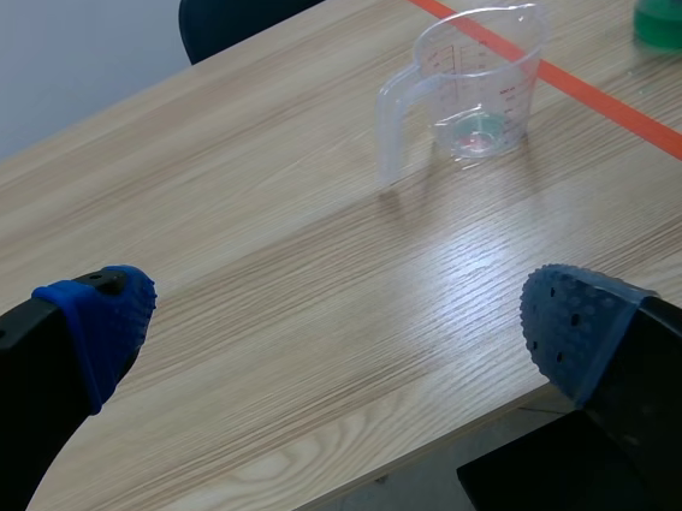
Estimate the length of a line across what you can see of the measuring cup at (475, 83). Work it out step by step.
Real size ≈ 11.5 cm
Edges: (375, 113), (537, 66)
Apparent size = sqrt((537 - 375)^2 + (113 - 66)^2) = 169 px
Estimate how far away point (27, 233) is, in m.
0.521
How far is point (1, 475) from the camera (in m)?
0.070
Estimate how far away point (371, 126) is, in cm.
45.6
